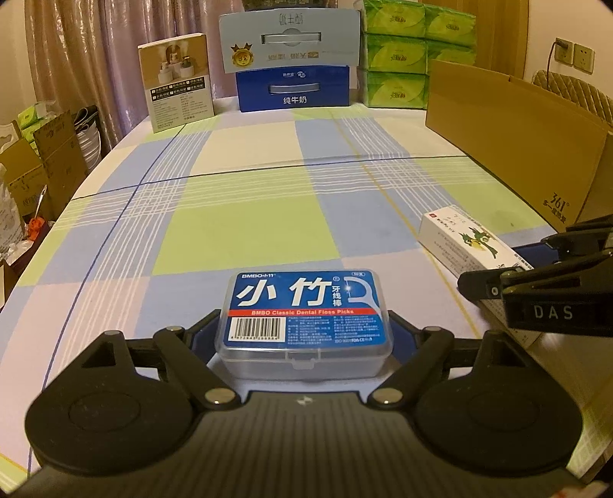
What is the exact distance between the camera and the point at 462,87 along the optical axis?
32.8 centimetres

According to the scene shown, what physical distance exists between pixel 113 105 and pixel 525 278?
5.795ft

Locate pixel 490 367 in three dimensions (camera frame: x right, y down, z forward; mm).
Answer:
(52, 34, 61)

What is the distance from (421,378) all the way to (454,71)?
1.469 feet

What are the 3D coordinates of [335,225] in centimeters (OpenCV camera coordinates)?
(2.7, -1.6, 24.6)

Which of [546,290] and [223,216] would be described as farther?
[223,216]

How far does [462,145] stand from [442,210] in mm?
246

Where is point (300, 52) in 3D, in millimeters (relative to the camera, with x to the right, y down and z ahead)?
(-7, -377, 470)

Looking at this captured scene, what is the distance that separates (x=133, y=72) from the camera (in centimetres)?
113.9

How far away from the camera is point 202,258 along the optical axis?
21.9 centimetres

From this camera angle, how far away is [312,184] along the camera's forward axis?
30.5cm

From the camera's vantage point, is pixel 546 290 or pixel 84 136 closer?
pixel 546 290

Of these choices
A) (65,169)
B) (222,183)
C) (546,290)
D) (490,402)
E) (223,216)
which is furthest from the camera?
(65,169)

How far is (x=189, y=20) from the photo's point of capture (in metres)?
1.029

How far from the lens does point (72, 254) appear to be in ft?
0.745

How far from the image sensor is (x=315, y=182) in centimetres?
30.9

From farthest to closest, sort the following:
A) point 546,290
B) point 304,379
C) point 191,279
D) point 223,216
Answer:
point 223,216 > point 191,279 > point 304,379 > point 546,290

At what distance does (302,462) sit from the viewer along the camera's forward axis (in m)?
0.041

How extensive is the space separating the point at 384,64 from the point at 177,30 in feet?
4.012

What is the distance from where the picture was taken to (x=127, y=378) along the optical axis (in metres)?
0.058

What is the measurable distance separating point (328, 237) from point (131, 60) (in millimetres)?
1614
